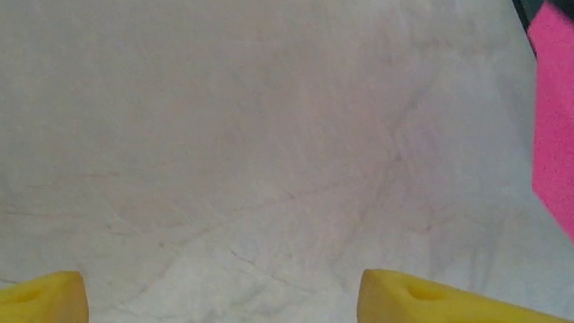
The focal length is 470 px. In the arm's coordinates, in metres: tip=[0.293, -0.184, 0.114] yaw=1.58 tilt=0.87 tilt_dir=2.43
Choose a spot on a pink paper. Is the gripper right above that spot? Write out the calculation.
Pink paper: at (569, 181)
Spot straight below the gripper: (54, 251)
Offset right in the image ≈ 0.244 m
Offset up in the image ≈ 0.024 m
Image right, in the arm's axes = (cos(yaw), sin(yaw)) = (cos(1.58), sin(1.58)) = (-0.009, 1.000)
Image up, in the arm's axes = (-sin(yaw), cos(yaw)) = (-1.000, -0.009)
Move = offset right × image right + offset up × image up = 0.244 × (-0.009, 1.000) + 0.024 × (-1.000, -0.009) = (-0.026, 0.244) m
Goal = tip + move = (0.293, -0.184) + (-0.026, 0.244) = (0.267, 0.060) m
Length of the move = √((-0.026)² + 0.244²) = 0.245 m
Lined up (within 0.02 m)? 0.245 ≥ 0.02, so no
